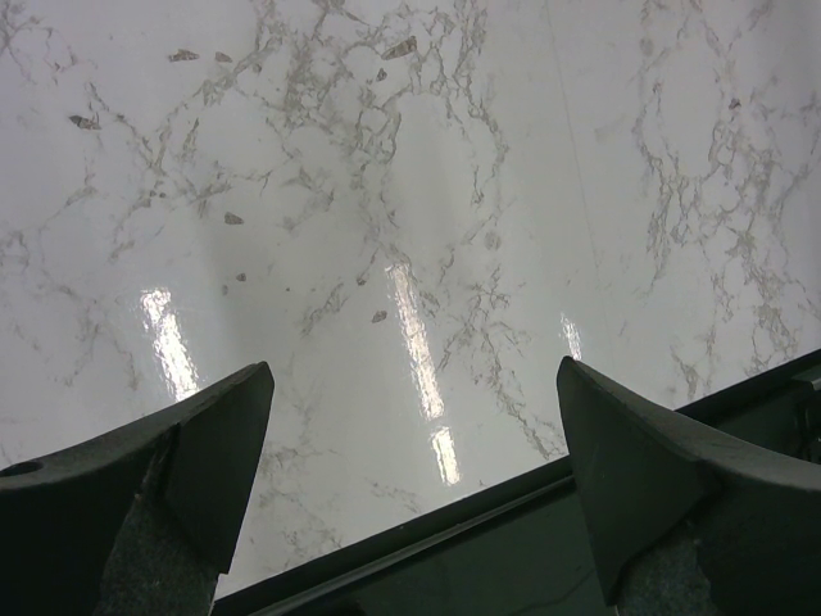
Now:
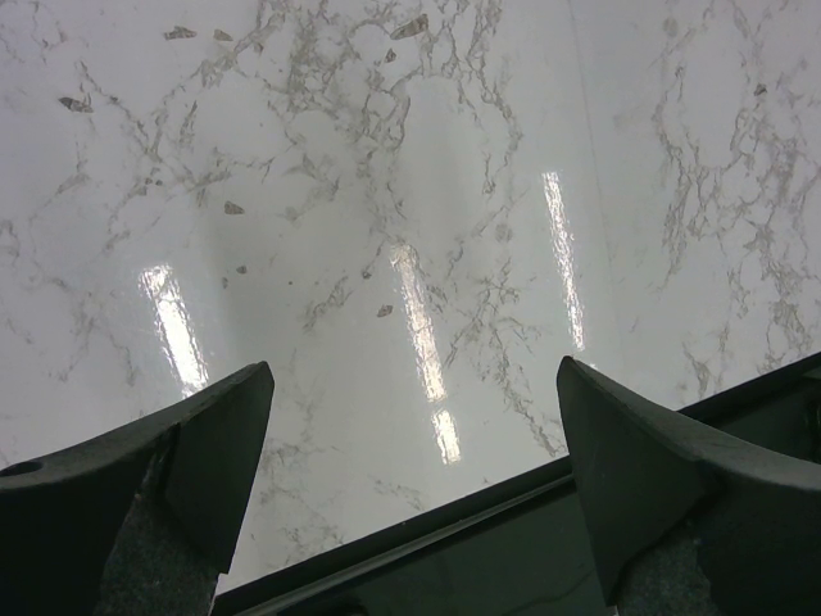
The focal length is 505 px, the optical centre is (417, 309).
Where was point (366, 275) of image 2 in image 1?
[361, 282]
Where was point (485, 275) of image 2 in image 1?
[476, 281]
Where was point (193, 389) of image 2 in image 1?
[192, 392]
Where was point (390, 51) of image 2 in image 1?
[381, 71]
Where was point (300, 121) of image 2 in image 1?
[297, 136]
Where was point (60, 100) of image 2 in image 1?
[70, 118]
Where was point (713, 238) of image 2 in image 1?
[696, 244]
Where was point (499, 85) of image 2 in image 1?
[485, 101]
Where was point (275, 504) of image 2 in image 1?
[274, 508]
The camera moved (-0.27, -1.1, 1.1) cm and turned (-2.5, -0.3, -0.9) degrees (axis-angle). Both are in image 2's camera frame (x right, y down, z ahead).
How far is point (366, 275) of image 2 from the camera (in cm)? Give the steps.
Match in image 1: (361, 282)
Lens distortion: small
Without the rotation = (361, 282) rotated by (2.5, 0.3, 0.9) degrees = (364, 259)
Shift in y = 259 - 275 = -16 px
Pixels from centre = 259 - 309 = -50 px
Depth = (focal length * move down - pixels from centre * move ahead) / shift = (505 * (-1.1) - (-50) * 1.1) / (-16) = (-555.5 - (-55)) / (-16) = -500.5 / (-16) = 31.3 cm
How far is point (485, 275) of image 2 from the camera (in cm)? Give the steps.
Match in image 1: (476, 281)
Lens distortion: small
Without the rotation = (476, 281) rotated by (2.5, 0.3, 0.9) degrees = (479, 260)
Shift in y = 260 - 275 = -15 px
Pixels from centre = 260 - 309 = -49 px
Depth = (focal length * move down - pixels from centre * move ahead) / shift = (505 * (-1.1) - (-49) * 1.1) / (-15) = (-555.5 - (-53.9)) / (-15) = -501.6 / (-15) = 33.4 cm
